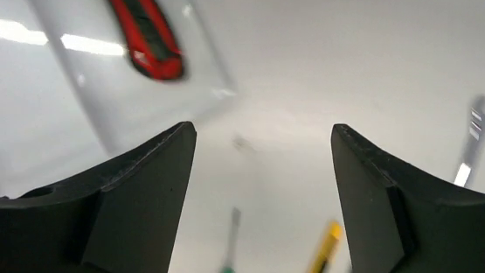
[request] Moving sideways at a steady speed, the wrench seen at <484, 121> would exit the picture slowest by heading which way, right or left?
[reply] left
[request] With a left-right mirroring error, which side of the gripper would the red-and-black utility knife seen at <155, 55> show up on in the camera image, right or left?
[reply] right
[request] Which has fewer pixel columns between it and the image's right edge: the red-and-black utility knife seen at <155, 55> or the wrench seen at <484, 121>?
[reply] the wrench
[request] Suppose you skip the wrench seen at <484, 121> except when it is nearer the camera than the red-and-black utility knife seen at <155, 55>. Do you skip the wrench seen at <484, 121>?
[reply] yes
